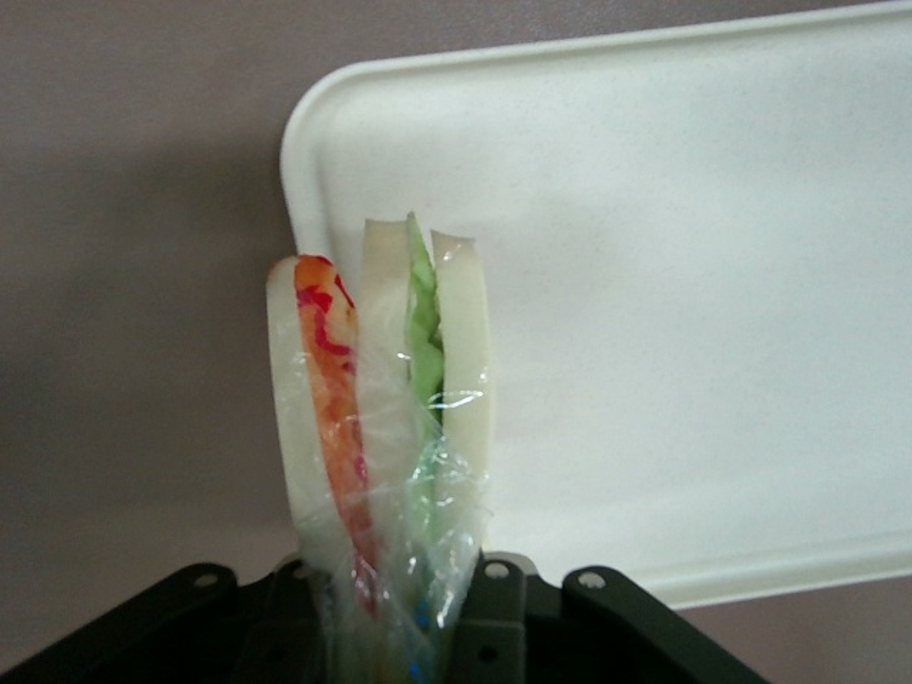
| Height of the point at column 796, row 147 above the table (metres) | 0.000 |
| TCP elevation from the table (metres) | 0.080 |
